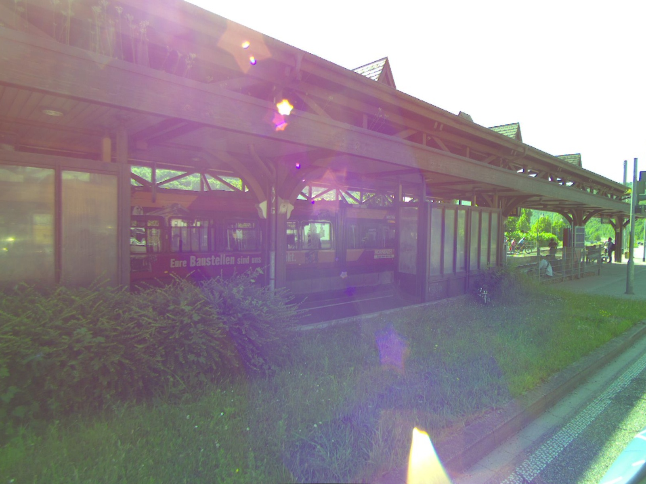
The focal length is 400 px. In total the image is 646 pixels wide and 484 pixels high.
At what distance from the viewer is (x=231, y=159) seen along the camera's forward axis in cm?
698

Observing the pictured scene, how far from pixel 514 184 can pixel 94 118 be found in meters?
9.66

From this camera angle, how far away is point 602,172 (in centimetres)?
2031

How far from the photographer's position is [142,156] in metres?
7.30

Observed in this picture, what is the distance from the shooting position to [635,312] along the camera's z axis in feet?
23.9

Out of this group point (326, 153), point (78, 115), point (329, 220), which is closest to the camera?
point (78, 115)

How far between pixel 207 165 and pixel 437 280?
18.2 ft

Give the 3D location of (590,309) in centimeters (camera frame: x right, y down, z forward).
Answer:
(531, 128, 791)

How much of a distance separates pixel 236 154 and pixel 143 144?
1743 mm

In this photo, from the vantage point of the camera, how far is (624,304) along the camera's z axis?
27.6ft

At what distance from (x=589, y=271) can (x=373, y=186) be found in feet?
35.7

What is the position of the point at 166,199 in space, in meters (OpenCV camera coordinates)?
(-5.41, -1.42, 13.95)

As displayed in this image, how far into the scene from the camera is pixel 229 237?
17.8m

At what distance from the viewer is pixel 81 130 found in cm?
568

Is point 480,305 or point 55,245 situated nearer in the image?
point 55,245

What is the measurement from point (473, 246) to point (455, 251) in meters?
2.59

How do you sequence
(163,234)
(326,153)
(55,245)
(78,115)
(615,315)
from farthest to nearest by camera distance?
(163,234) > (615,315) > (326,153) > (78,115) > (55,245)

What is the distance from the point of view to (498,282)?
29.9 feet

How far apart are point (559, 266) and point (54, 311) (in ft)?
52.3

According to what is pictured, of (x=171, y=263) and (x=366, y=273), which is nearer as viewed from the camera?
(x=171, y=263)

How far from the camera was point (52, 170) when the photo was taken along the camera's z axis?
13.4ft

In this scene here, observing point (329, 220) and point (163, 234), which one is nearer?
point (163, 234)

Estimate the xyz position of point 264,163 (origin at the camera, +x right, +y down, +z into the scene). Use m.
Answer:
(-0.97, -1.25, 6.64)
